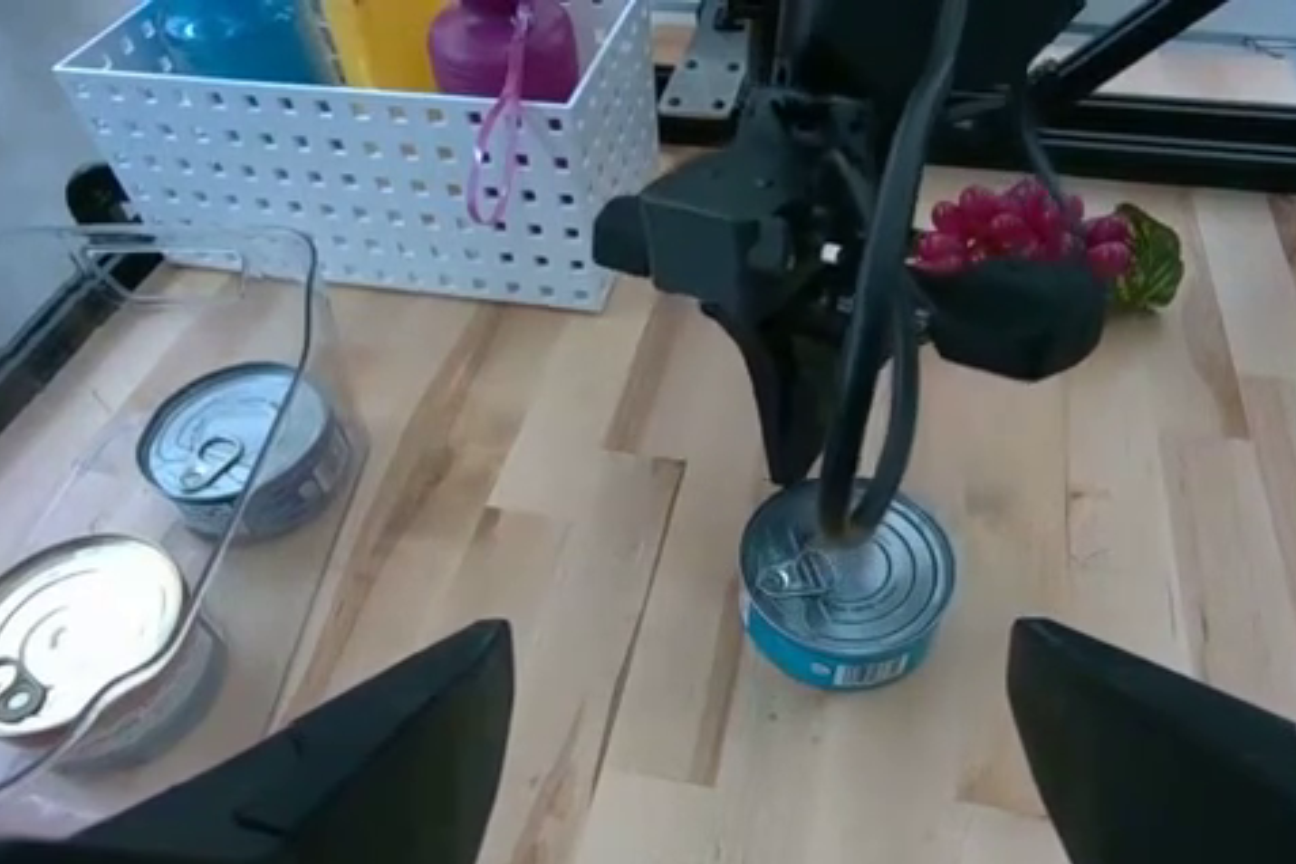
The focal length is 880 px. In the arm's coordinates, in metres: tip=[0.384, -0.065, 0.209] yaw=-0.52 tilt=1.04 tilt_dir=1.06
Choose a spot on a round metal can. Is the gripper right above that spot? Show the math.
Round metal can: pixel (838, 601)
Spot straight below the gripper: below the picture
Offset right in the picture ≈ 0.041 m
Offset up in the picture ≈ 0.130 m
Picture right, in the arm's axes = (cos(yaw), sin(yaw)) = (cos(-0.52), sin(-0.52)) = (0.868, -0.497)
Picture up, in the arm's axes = (-sin(yaw), cos(yaw)) = (0.497, 0.868)
Move = offset right × picture right + offset up × picture up = 0.041 × (0.868, -0.497) + 0.130 × (0.497, 0.868) = (0.100, 0.092) m
Target = tip + move = (0.384, -0.065) + (0.100, 0.092) = (0.484, 0.027) m
Length of the move = √(0.100² + 0.092²) = 0.136 m
Lined up (within 0.02 m)? 0.136 ≥ 0.02, so no
